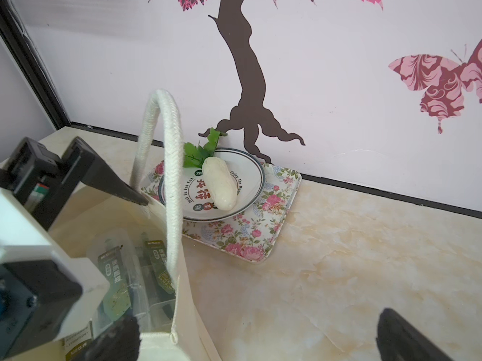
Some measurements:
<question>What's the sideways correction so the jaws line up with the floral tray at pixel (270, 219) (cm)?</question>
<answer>Right 1.7 centimeters.</answer>
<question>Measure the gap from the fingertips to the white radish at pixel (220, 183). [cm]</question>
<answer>Approximately 34.2 centimeters.</answer>
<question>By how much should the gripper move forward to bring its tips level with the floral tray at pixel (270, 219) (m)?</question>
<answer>Approximately 0.297 meters.</answer>
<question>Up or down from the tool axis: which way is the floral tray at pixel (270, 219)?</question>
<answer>Down.</answer>
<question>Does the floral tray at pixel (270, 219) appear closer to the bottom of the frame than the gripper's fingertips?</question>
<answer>No.</answer>
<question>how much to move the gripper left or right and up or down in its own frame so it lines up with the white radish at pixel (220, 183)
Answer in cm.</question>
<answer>Left 6.9 centimeters, then down 9.6 centimeters.</answer>
